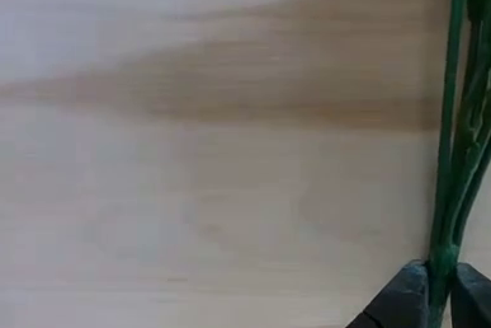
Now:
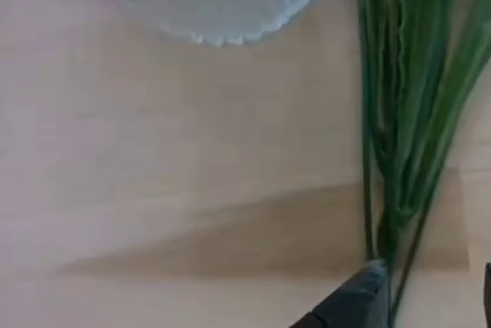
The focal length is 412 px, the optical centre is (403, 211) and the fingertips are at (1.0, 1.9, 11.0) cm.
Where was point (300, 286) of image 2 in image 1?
[328, 135]
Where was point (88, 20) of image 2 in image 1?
out of view
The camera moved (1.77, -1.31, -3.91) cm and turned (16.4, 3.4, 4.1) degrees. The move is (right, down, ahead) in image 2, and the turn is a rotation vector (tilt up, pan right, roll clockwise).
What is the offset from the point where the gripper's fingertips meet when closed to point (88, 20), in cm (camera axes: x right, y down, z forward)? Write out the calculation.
In image 1: out of view, so can't triangulate
Estimated depth ≈ 10.1 cm
Right of the camera ≈ -7.9 cm
Down from the camera ≈ -4.7 cm
Offset = (right, down, depth) − fingertips = (-7.9, -4.7, 10.1) − (1.0, 1.9, 11.0) = (-8.9, -6.6, -0.9) cm
Would closing now pinch that exact spot? no
